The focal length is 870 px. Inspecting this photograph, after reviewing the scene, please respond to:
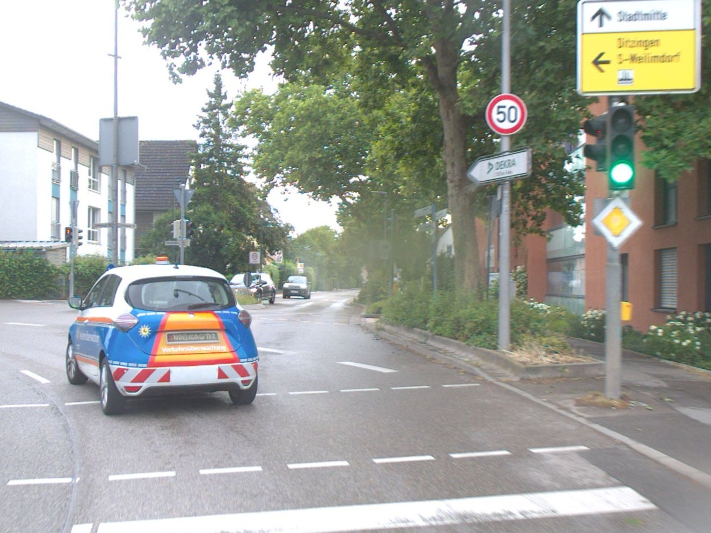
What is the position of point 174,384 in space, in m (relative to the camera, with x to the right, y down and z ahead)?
(-1.81, 1.12, 8.60)

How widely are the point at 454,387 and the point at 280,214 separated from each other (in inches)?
2248

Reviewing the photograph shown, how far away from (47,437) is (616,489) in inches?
202

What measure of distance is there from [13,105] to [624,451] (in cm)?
4028

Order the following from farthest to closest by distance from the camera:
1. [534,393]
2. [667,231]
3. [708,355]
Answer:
1. [667,231]
2. [708,355]
3. [534,393]

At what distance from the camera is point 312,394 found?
1039 centimetres

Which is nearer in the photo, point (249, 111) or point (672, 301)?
point (672, 301)

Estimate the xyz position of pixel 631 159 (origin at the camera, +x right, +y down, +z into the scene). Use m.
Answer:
(8.02, -2.97, 25.53)

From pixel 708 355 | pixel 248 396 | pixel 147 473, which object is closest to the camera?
pixel 147 473

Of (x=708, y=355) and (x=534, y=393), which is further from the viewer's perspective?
(x=708, y=355)

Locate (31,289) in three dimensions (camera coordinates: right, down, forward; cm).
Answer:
(-1396, 95, 3694)

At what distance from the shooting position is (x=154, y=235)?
2455 inches

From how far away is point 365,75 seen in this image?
20131mm

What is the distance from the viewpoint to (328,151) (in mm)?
42158

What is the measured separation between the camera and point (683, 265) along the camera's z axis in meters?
21.2

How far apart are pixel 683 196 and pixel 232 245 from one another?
4402cm

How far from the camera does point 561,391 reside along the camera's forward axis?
10029 millimetres

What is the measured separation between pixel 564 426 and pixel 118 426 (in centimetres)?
431

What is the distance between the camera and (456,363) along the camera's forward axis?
43.6ft

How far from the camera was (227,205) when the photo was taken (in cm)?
6646

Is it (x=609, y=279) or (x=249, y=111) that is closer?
(x=609, y=279)

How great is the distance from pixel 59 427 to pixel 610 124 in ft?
75.5

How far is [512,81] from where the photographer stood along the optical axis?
48.2 feet
